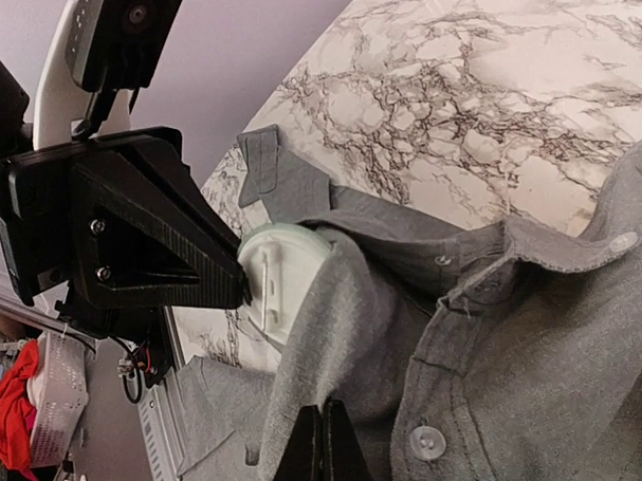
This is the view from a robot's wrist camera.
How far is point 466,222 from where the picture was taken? 9.5 inches
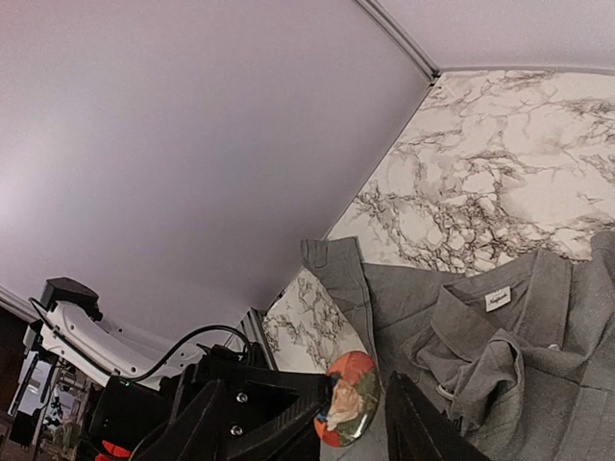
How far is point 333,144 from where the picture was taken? 28.1 inches
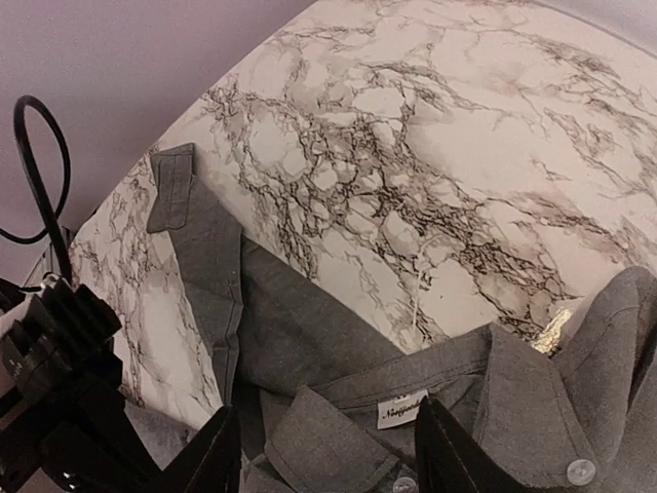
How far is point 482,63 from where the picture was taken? 11.5 inches
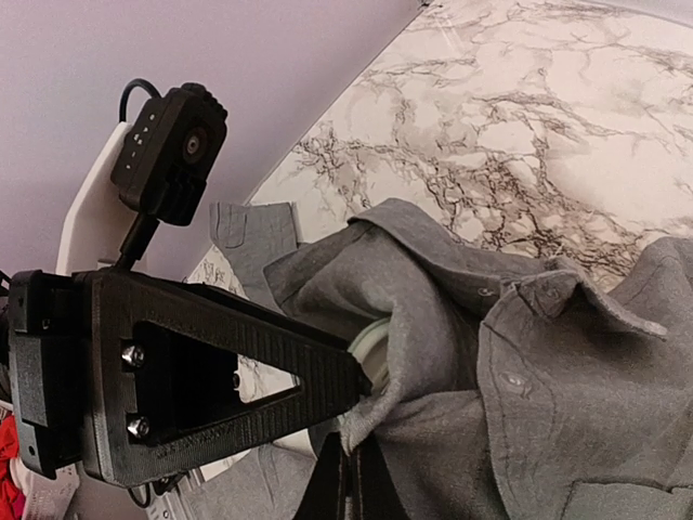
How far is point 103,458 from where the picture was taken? 3.3 inches
